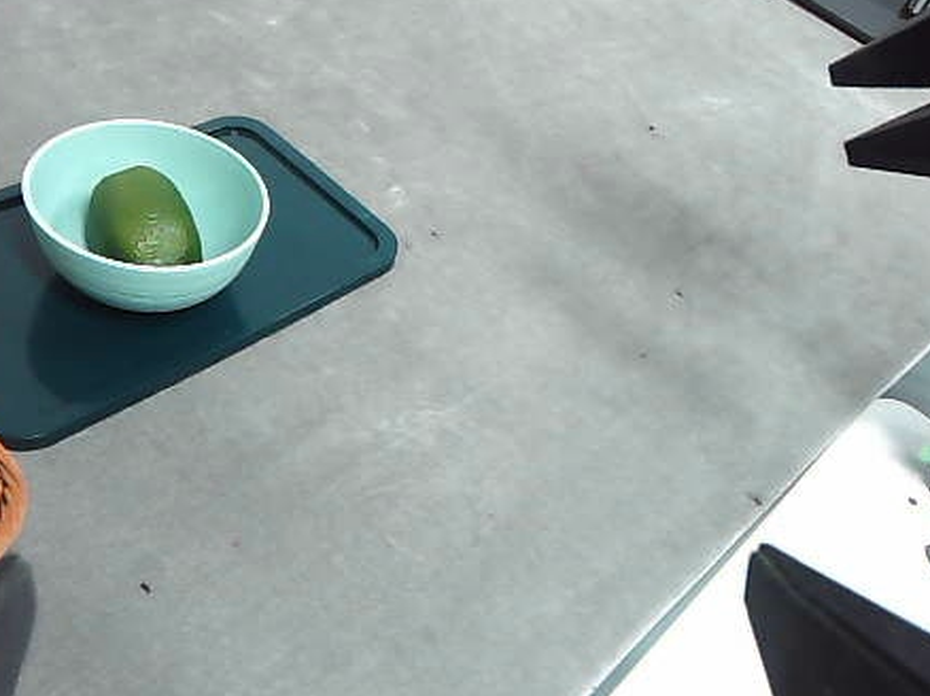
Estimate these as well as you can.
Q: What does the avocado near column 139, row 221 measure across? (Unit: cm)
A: 5.3 cm wide.
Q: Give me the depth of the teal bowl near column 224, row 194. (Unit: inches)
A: Approximately 21.1 in.
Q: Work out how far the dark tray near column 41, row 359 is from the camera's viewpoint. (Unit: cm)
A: 47.6 cm from the camera.
